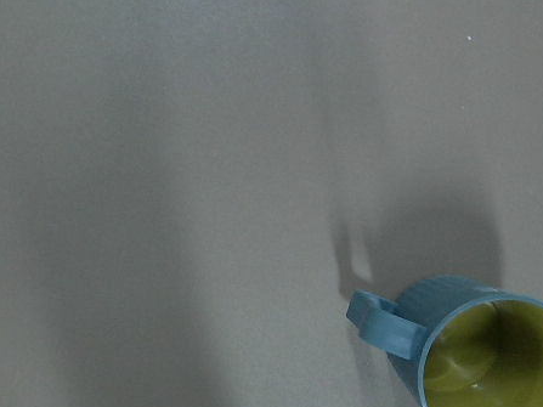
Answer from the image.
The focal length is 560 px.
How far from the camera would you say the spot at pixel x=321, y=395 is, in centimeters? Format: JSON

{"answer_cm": 35.5}

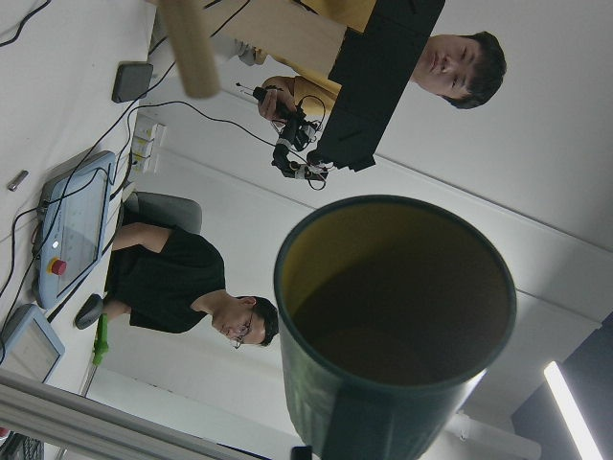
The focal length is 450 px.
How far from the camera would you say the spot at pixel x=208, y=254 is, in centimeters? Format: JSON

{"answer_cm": 174.5}

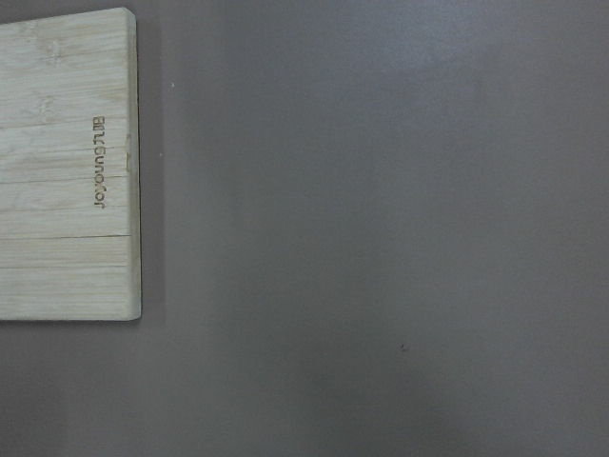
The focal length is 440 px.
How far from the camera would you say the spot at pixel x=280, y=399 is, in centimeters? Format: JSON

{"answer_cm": 32.6}

